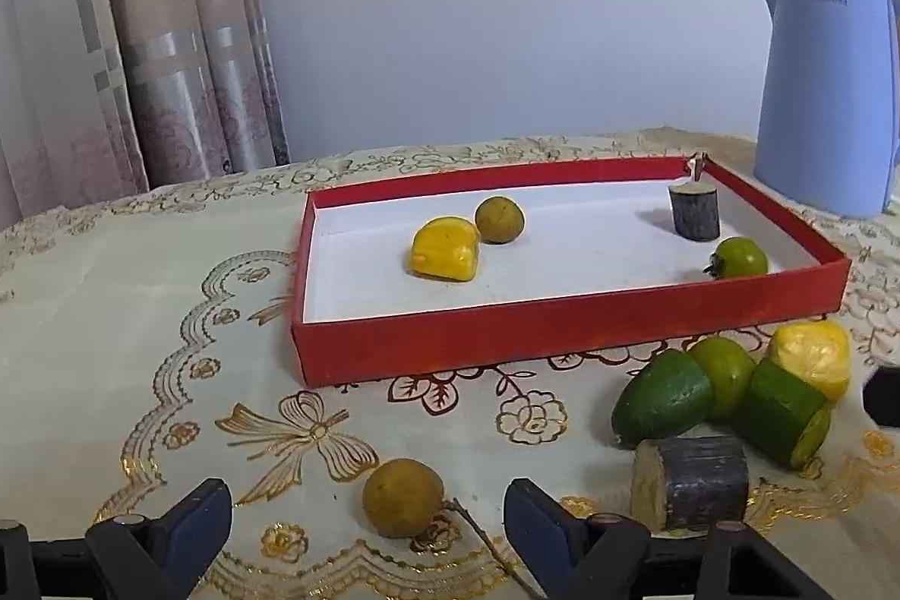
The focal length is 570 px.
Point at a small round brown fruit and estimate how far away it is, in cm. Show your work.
Position in the image: (401, 497)
Opposite edges: (362, 498), (443, 498)
Size in the image = 443 - 362 = 81 px
Physical size: about 2.7 cm
Distance = focal length * physical size / size in the image = 570 * 2.7 / 81 = 19.0 cm
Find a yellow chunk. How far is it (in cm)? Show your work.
Position in the image: (447, 243)
Opposite edges: (412, 241), (477, 252)
Size in the image = sqrt((477 - 412)^2 + (252 - 241)^2) = 66 px
Physical size: about 3.9 cm
Distance = focal length * physical size / size in the image = 570 * 3.9 / 66 = 33.7 cm
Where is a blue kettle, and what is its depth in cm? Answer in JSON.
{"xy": [831, 143], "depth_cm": 35.2}
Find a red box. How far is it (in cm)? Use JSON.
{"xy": [591, 216], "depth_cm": 38.0}
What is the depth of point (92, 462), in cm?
23.7
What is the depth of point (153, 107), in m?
0.805
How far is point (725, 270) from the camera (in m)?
0.267
